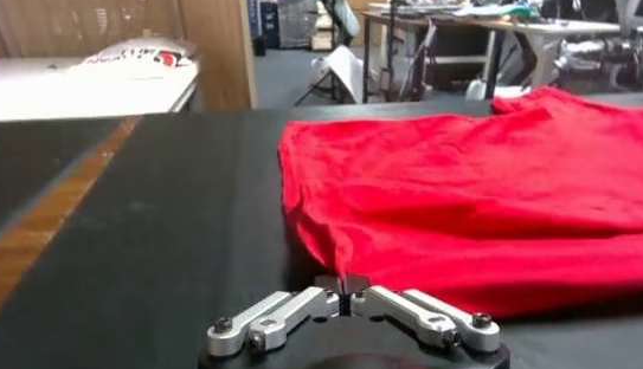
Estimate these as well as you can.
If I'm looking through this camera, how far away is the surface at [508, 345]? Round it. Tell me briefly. About 20 centimeters from the camera.
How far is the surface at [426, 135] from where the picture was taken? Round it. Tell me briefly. The surface at [426, 135] sits about 44 centimeters away.
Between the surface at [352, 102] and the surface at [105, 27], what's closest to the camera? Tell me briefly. That would be the surface at [105, 27].
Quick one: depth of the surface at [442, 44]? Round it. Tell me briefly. Its depth is about 381 centimeters.
